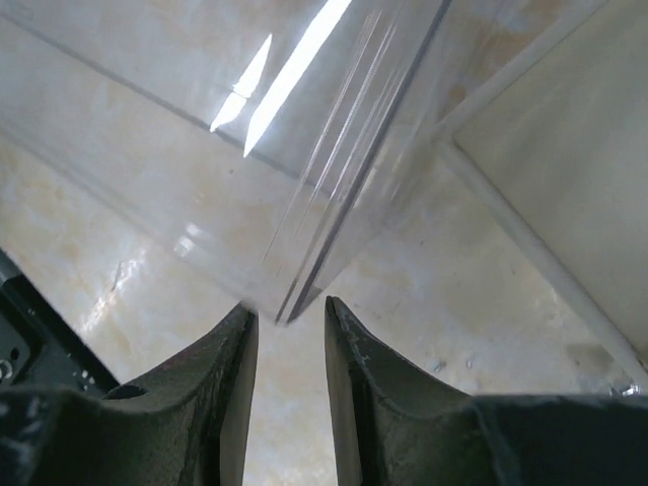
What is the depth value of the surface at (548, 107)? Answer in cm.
15.4 cm.

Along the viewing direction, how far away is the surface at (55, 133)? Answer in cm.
23.4 cm.

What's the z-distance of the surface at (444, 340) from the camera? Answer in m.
0.191 m.

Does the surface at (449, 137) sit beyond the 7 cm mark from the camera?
Yes.

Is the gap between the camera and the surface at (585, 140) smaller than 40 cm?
Yes.

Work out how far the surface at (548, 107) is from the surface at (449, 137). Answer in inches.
1.3 in.

